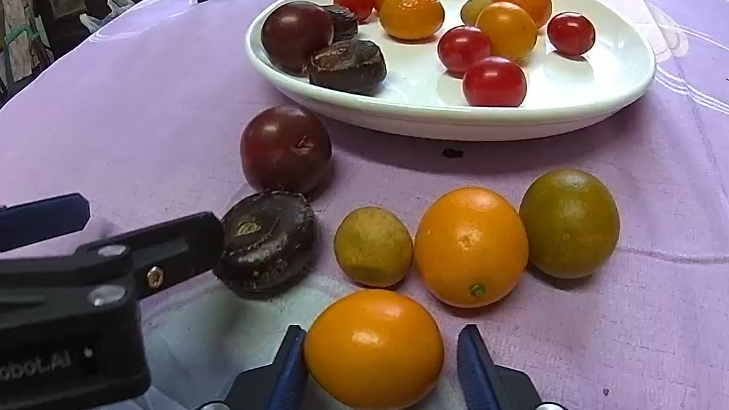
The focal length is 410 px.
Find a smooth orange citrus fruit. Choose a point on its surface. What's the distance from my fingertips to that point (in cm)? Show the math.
Where the fingertips would meet: pixel (387, 345), depth ≈ 12.9 cm
Smooth orange citrus fruit: pixel (376, 351), depth ≈ 9.9 cm
Forward = object depth − fingertip depth = 9.9 − 12.9 = -3.0 cm
Right of the fingertips ≈ -0.3 cm
Down from the fingertips ≈ -0.7 cm
Straight-line distance = √(forward² + right² + down²) = √((-3.0)² + (-0.3)² + (-0.7)²) = 3.1 cm
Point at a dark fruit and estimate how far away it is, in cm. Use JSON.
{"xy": [284, 144], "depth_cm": 15.2}
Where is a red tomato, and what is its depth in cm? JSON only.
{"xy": [494, 81], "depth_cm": 17.2}
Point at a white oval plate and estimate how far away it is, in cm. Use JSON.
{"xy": [416, 87], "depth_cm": 21.6}
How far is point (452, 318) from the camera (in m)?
0.134
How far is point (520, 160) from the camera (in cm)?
18.0
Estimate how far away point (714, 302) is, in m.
0.123
